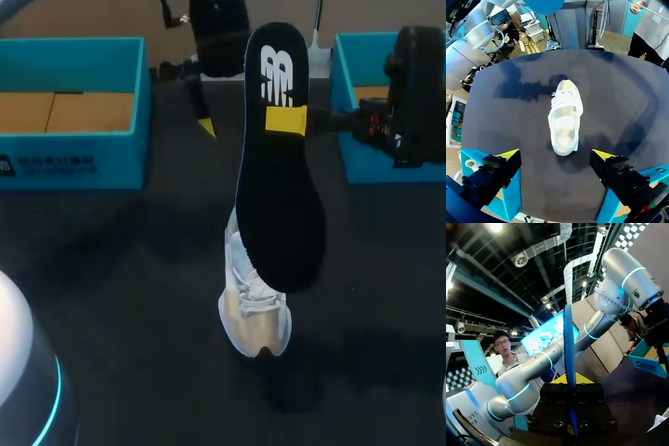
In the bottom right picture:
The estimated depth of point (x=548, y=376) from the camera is 2.04 metres.
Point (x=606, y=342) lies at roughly 1.98 metres from the camera.
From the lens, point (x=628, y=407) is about 0.32 metres away.
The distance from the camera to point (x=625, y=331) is 2.00 metres.
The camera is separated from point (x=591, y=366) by 1.83 metres.
